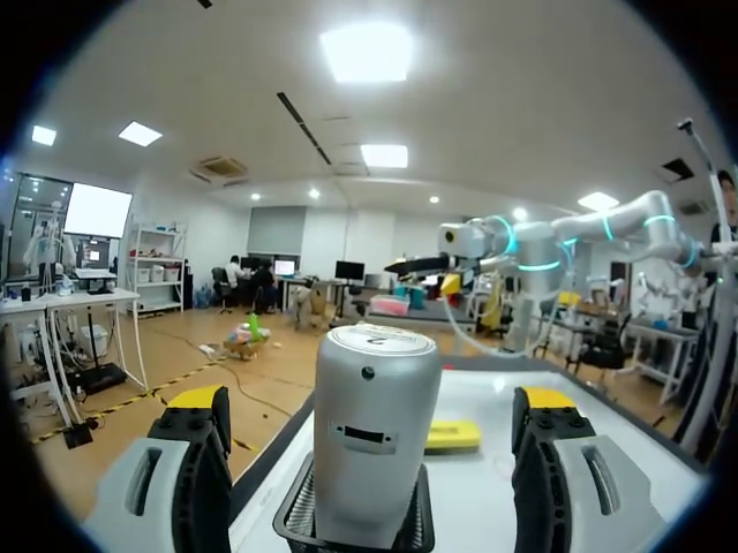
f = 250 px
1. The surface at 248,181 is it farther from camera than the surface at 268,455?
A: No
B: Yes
B
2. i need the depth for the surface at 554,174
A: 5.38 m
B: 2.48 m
B
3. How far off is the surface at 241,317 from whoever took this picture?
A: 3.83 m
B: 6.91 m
A
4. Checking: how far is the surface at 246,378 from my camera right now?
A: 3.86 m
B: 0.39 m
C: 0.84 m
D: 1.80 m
D
